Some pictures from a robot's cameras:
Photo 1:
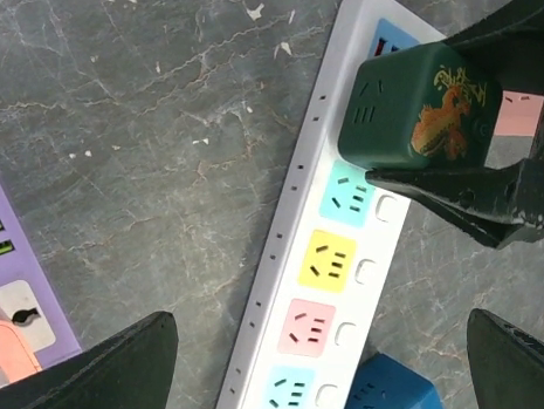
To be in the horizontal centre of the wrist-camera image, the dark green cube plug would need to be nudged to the left.
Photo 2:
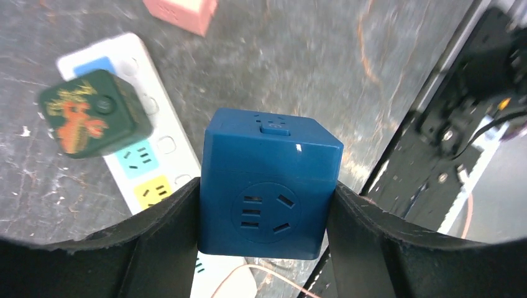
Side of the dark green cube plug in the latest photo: left.
